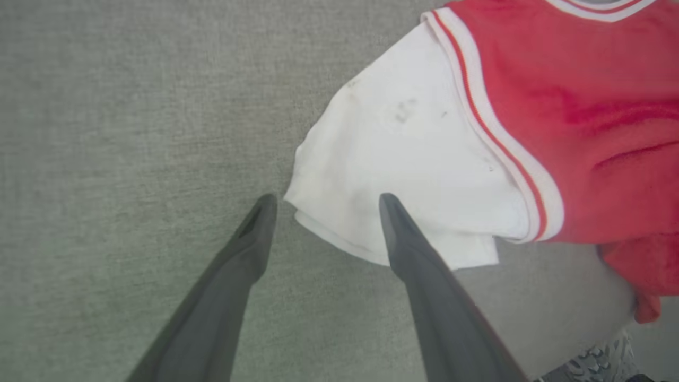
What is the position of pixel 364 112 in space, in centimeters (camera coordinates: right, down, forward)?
(1.4, -3.6, 13.1)

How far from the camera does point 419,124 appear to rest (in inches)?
5.53

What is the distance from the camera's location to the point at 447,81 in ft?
0.477

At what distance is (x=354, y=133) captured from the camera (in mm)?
130

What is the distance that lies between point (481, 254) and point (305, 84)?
134 millimetres

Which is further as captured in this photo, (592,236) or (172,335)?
(592,236)

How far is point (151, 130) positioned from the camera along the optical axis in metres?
0.107

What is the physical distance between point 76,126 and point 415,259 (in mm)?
139

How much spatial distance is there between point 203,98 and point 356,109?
70mm

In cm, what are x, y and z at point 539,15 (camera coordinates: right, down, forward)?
(13.7, -11.3, 16.5)

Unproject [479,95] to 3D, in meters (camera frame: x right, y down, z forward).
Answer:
(0.082, -0.050, 0.146)

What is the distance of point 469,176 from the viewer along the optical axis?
0.471 feet

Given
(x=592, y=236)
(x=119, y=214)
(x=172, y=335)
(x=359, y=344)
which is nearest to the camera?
(x=172, y=335)

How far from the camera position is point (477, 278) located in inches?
5.89

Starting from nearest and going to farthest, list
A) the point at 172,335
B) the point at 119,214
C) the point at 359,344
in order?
the point at 172,335 < the point at 119,214 < the point at 359,344

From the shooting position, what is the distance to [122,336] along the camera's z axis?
10.2 centimetres

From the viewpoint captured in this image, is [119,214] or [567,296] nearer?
[119,214]

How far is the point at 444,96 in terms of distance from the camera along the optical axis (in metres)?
0.144

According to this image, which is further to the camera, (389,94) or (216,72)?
(389,94)

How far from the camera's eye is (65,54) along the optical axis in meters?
0.102

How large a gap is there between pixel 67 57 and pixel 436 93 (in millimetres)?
173

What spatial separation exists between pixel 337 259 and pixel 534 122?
0.478 ft

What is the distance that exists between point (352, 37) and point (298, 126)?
0.184 feet
